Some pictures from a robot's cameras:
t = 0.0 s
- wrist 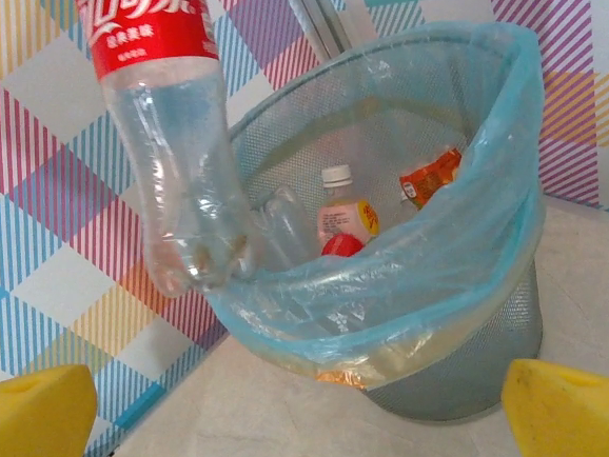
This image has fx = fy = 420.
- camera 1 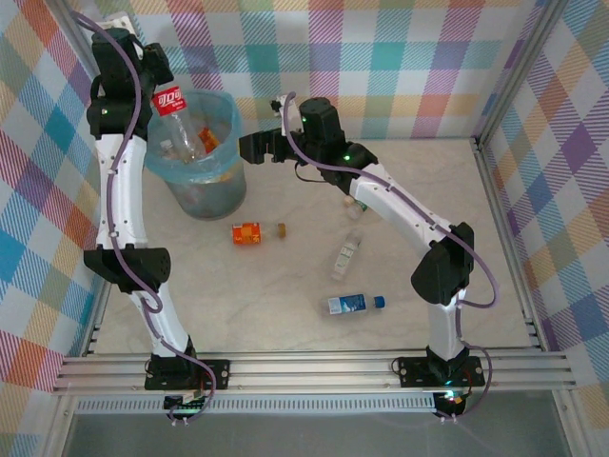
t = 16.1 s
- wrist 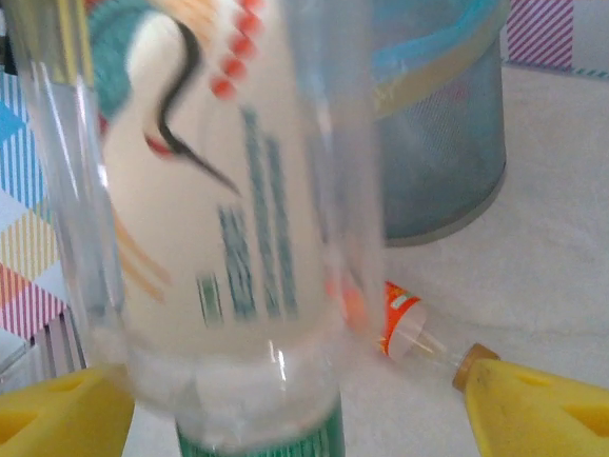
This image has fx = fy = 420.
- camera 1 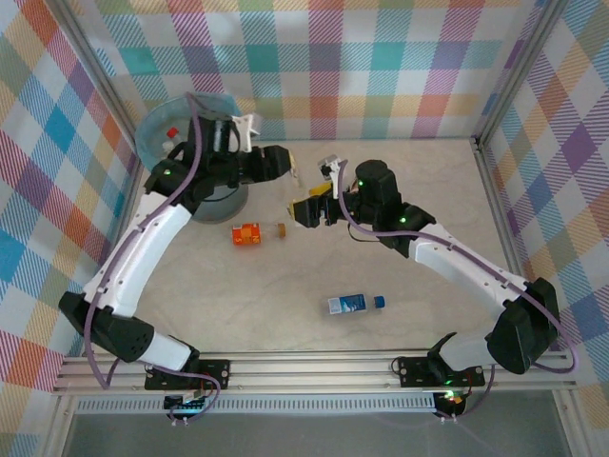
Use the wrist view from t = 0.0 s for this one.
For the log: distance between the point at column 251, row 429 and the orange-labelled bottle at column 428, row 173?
~36.3 centimetres
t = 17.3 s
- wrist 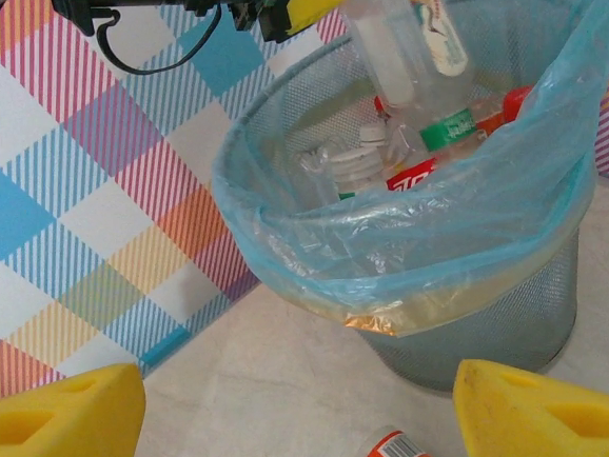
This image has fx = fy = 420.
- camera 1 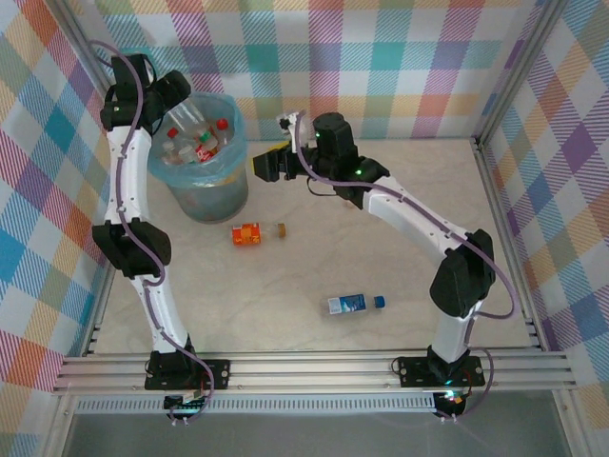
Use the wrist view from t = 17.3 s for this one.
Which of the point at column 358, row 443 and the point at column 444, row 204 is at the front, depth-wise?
the point at column 444, row 204
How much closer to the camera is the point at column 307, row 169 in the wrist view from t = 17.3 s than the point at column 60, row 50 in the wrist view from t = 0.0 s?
6.8 centimetres
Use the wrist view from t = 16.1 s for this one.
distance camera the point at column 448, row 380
~35.4 centimetres
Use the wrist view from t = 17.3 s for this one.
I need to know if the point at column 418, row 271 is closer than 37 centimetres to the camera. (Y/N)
Y
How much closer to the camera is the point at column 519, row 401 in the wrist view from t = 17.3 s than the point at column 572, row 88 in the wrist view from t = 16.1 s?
42.8 centimetres
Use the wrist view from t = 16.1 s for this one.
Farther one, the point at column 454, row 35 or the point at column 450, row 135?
the point at column 450, row 135
